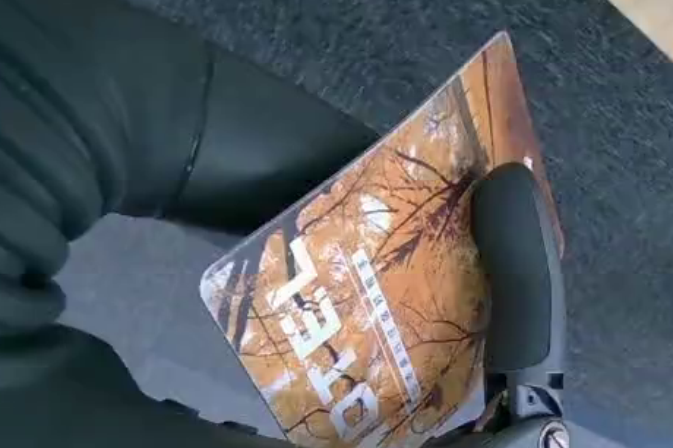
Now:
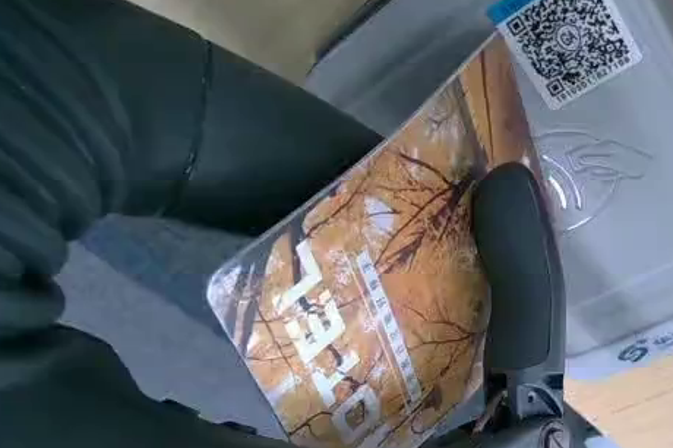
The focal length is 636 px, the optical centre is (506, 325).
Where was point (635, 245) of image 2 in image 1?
out of view
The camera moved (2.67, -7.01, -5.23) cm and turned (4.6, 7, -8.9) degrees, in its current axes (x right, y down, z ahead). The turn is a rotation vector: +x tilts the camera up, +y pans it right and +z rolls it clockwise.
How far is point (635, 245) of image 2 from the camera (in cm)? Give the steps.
Same point in image 1: out of view, so can't triangulate
Estimated depth ≈ 17.0 cm
